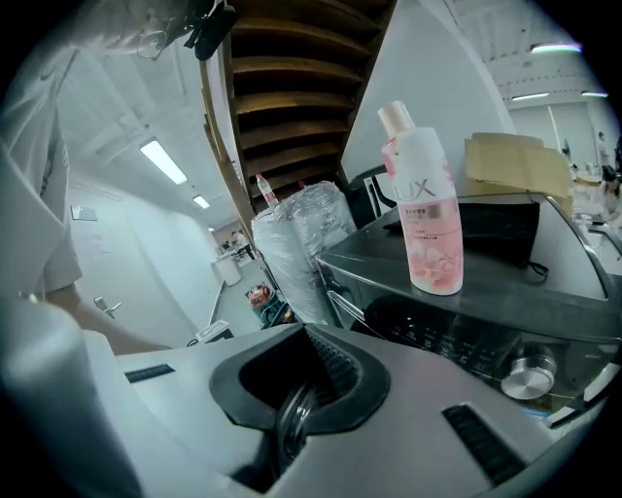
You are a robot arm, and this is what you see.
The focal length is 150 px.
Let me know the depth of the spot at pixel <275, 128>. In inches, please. 38.9 inches
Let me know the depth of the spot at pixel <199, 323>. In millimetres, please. 1638 millimetres
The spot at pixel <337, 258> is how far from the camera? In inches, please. 15.0 inches
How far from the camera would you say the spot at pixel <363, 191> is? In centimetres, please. 109.2 centimetres
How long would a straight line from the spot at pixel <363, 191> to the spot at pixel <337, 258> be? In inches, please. 37.1 inches
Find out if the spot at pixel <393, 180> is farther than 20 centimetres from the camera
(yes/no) no
